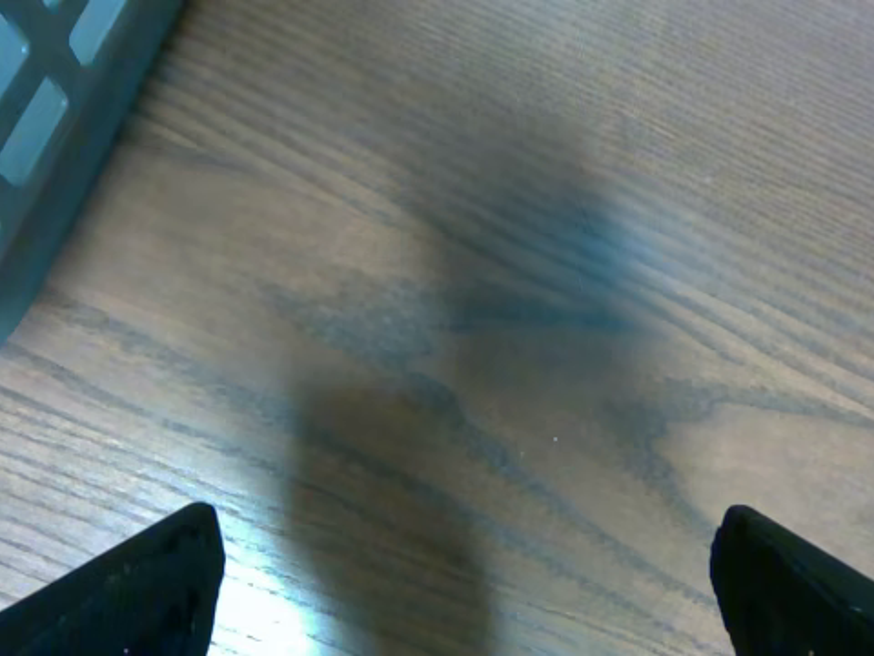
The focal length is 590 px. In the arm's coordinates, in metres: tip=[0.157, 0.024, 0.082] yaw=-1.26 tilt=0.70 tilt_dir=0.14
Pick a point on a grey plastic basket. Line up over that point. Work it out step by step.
Grey plastic basket: at (8, 73)
Where the gripper would land: (414, 504)
Gap right in the image: about -0.099 m
Gap up in the image: about 0.097 m
Image right, in the arm's axes = (cos(yaw), sin(yaw)) = (cos(-1.26), sin(-1.26)) = (0.306, -0.952)
Image up, in the arm's axes = (-sin(yaw), cos(yaw)) = (0.952, 0.306)
Move = gap right * image right + gap up * image up = -0.099 * (0.306, -0.952) + 0.097 * (0.952, 0.306) = (0.062, 0.124) m
Goal = tip + move = (0.157, 0.024) + (0.062, 0.124) = (0.219, 0.148) m
Distance to move = sqrt(0.062^2 + 0.124^2) = 0.139 m
Lined up before the move (within 0.02 m)? 0.139 >= 0.02, so no
